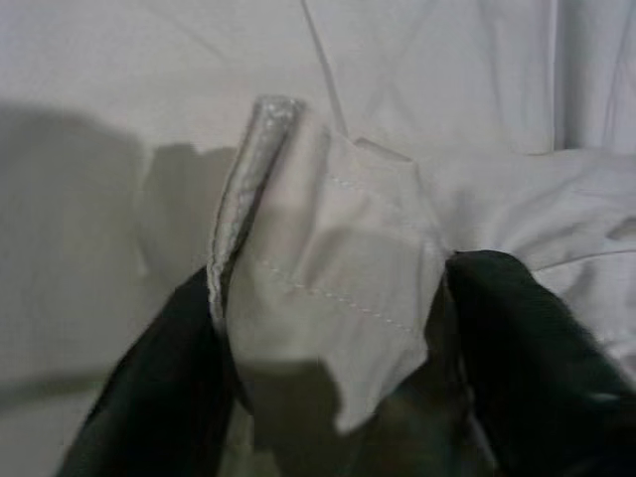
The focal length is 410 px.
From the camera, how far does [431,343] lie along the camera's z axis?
8.4cm

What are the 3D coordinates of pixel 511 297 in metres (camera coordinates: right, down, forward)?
(0.035, 0.011, 0.072)

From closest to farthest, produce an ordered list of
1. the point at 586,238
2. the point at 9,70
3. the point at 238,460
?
the point at 238,460
the point at 9,70
the point at 586,238

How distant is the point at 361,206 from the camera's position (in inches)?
3.02

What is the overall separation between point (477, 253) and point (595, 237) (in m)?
0.049

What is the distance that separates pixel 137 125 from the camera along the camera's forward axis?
0.329 ft

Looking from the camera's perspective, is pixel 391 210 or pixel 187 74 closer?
pixel 391 210

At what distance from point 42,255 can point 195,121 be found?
0.048 metres

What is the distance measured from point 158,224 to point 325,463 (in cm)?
6.7

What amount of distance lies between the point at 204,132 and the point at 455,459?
9.4cm

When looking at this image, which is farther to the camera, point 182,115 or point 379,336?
point 182,115

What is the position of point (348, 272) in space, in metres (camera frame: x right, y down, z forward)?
(0.005, 0.006, 0.070)

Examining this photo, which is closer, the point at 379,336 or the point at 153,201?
the point at 379,336

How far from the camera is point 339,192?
0.076m

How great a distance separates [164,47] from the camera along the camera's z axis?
0.103m

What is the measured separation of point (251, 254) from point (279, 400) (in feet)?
0.081

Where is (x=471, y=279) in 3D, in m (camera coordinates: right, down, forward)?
(0.031, 0.008, 0.081)

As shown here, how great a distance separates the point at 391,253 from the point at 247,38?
0.076 m

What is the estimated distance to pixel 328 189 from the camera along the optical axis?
7.5cm

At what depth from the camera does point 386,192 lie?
0.084 metres

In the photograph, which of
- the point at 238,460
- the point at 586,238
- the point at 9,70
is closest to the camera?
the point at 238,460

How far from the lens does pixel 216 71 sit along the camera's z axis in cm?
10.7

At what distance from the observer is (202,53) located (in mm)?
106
